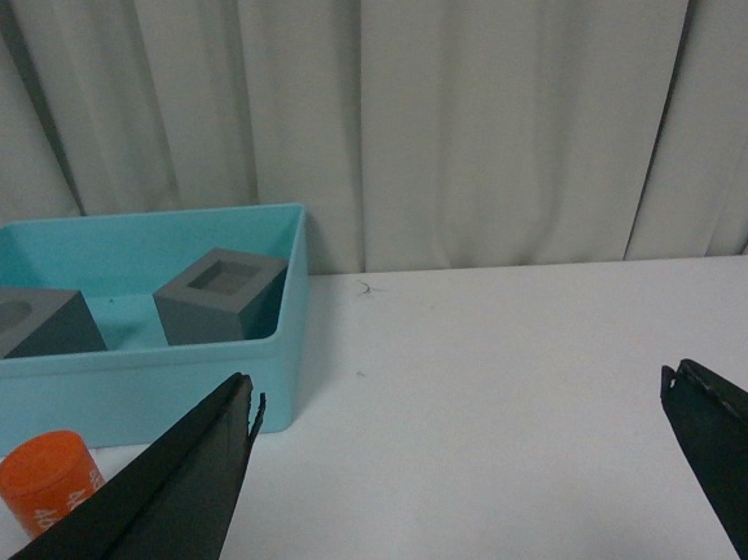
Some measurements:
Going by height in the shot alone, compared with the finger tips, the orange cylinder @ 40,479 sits lower.
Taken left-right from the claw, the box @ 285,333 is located 94 mm to the left.
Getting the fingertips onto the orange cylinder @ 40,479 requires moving 211 mm to the left, 182 mm down and 112 mm forward.
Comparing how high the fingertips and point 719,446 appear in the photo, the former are higher.
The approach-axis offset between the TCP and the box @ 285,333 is 233 mm.
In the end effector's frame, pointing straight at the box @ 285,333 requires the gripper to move down.
